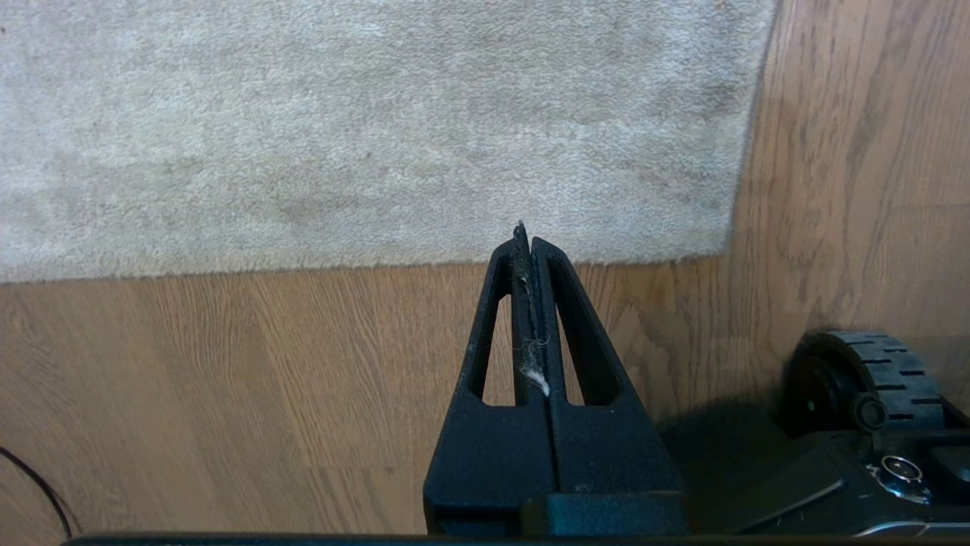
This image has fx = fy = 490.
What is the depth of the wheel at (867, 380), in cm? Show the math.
Physical size: about 13.9 cm
Endpoints: (784, 385), (931, 377)
Apparent size = sqrt((931 - 784)^2 + (385 - 377)^2) = 147 px
Depth = focal length * physical size / apparent size = 490 * 13.9 / 147 = 46.3 cm
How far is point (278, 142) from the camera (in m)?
0.45
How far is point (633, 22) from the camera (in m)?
0.39
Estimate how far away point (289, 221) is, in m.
0.48
